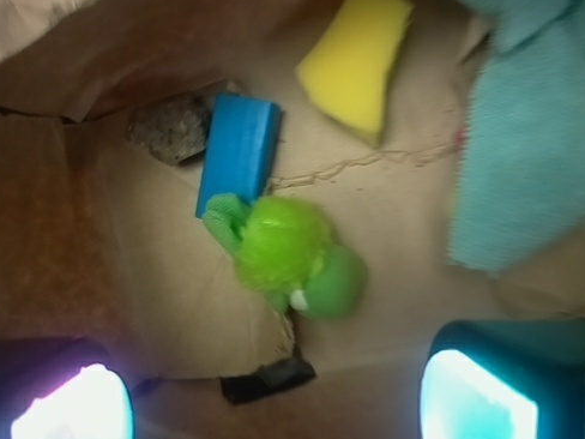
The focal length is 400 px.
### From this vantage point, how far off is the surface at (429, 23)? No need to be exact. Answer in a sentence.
The distance from the camera to the surface at (429, 23) is 17 cm.

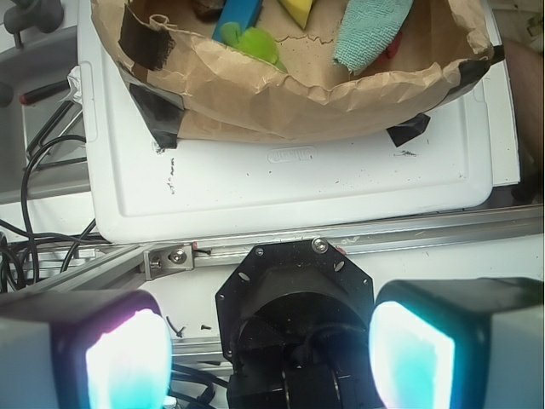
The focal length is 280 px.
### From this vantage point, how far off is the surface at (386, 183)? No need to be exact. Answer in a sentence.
The distance from the camera to the surface at (386, 183) is 28 cm.

